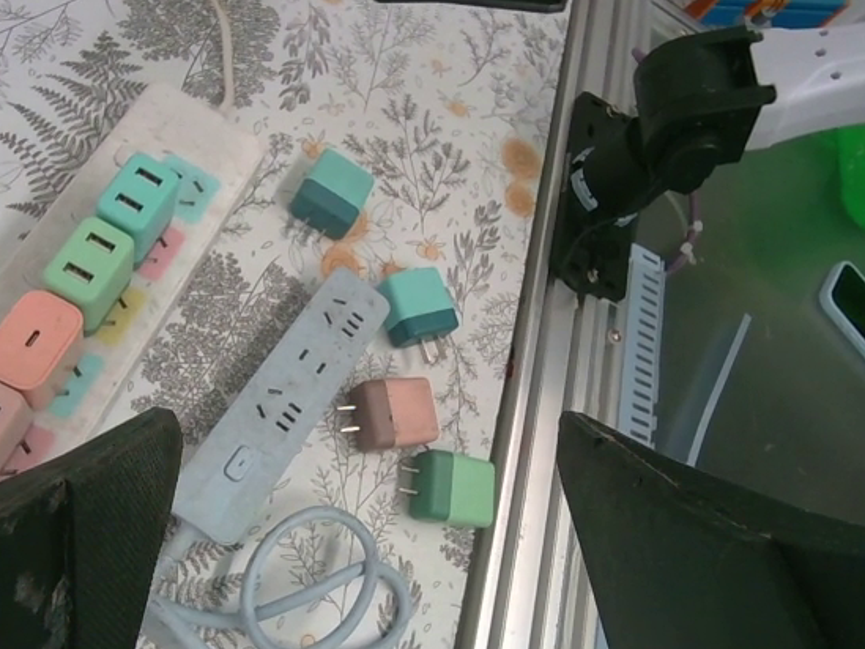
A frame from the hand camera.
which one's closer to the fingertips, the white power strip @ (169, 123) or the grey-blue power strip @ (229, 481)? grey-blue power strip
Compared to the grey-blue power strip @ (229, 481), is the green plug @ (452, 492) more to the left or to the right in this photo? right
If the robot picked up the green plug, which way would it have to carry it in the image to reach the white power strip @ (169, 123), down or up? up
